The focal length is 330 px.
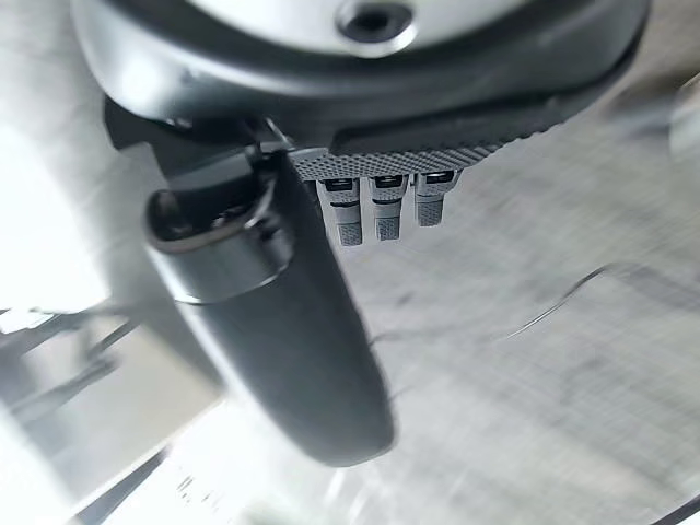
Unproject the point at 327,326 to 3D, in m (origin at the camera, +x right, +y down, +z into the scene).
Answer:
(-0.004, 0.011, 0.067)

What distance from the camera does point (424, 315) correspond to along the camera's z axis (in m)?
0.707

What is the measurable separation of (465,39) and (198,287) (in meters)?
0.055

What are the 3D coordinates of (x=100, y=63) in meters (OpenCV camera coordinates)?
(-0.034, -0.029, 0.046)

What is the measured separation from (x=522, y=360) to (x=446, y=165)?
0.693 meters

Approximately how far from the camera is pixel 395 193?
0.154 metres

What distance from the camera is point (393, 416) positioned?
0.288 feet

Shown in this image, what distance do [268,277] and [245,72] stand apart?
31 millimetres

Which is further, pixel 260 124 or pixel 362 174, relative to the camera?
pixel 362 174

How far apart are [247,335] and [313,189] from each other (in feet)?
0.348

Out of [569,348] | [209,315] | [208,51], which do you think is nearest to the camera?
[208,51]

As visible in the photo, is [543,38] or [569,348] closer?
[543,38]

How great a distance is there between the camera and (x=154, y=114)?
0.166 ft

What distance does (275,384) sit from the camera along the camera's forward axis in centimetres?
7.0

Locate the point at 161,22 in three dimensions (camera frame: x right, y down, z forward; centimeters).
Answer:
(-2.2, -3.0, 4.0)

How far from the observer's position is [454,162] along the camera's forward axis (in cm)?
7.2

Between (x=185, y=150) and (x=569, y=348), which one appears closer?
(x=185, y=150)

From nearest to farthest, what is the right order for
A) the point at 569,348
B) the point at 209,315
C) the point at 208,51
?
1. the point at 208,51
2. the point at 209,315
3. the point at 569,348

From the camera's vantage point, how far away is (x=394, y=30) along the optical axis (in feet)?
0.136

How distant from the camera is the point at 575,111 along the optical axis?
0.053m

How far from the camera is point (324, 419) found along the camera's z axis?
0.077 metres

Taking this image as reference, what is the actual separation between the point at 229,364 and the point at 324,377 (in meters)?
0.020
